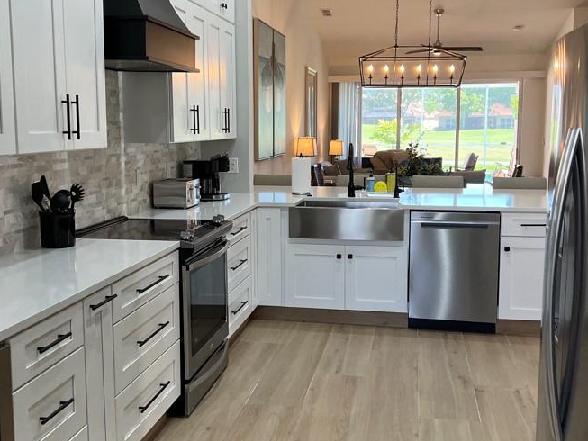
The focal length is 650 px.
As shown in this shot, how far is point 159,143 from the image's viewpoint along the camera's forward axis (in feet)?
12.8

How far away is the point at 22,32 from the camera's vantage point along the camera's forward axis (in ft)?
7.54

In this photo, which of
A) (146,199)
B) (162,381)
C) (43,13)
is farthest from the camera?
(146,199)

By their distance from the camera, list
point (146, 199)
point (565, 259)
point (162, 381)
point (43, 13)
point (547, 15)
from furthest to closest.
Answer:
point (547, 15) → point (146, 199) → point (162, 381) → point (43, 13) → point (565, 259)

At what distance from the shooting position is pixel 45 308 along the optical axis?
196 cm

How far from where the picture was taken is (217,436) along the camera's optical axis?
3.09 m

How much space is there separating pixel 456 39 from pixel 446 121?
6.83ft

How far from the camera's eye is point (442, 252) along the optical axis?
4.53 m

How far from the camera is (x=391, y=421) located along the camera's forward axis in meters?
3.28

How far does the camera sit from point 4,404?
1.77 meters

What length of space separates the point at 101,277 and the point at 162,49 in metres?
1.30

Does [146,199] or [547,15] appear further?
[547,15]

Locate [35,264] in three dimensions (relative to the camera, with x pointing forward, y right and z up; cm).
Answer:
(255, -102, -17)

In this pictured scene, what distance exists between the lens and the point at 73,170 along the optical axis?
3257 millimetres

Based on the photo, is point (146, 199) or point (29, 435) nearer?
point (29, 435)

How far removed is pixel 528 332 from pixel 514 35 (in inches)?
340

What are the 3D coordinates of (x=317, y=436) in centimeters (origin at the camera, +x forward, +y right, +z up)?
(312, 11, -102)

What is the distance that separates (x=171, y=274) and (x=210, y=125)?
1662mm

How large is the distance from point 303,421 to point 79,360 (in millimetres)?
1417

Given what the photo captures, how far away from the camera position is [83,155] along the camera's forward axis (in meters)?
3.34

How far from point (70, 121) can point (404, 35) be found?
10.0 metres

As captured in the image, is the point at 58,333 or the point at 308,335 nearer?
the point at 58,333

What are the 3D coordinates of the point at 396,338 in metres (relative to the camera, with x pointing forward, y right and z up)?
(4.53, 0.70, -0.81)
